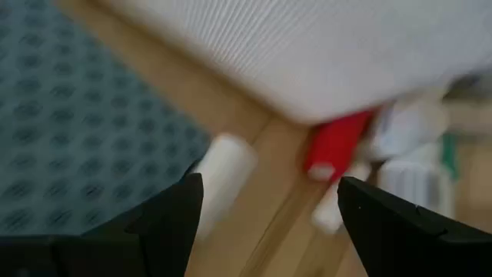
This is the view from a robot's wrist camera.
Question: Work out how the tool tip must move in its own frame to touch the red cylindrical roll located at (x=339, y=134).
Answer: Right by 78 millimetres, down by 21 millimetres, forward by 133 millimetres.

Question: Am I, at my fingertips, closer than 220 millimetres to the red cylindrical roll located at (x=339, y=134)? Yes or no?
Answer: Yes.

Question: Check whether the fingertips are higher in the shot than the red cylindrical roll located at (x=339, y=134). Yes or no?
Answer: No.

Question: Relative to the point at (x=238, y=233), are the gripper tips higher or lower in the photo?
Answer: Higher.

